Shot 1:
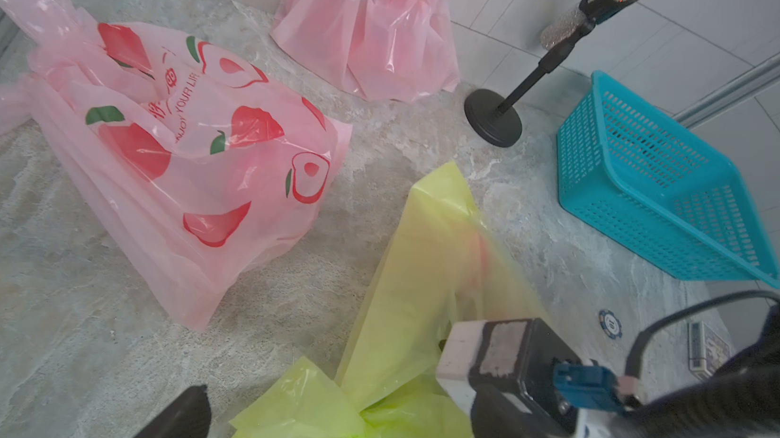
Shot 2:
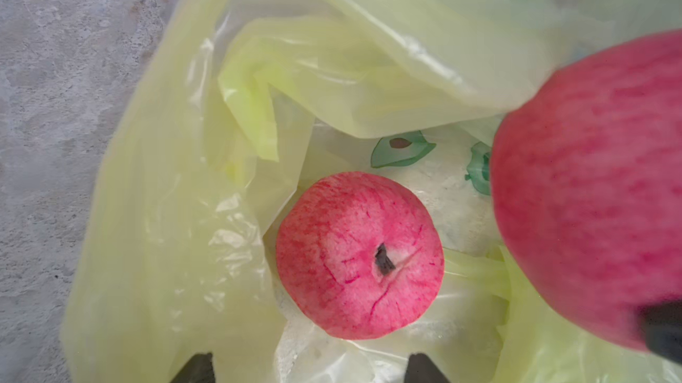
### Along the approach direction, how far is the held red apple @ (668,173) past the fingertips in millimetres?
14 millimeters

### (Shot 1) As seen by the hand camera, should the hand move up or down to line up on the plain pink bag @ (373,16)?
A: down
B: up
B: up

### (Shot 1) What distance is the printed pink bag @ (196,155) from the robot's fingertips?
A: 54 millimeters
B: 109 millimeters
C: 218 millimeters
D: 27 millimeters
C: 218 millimeters

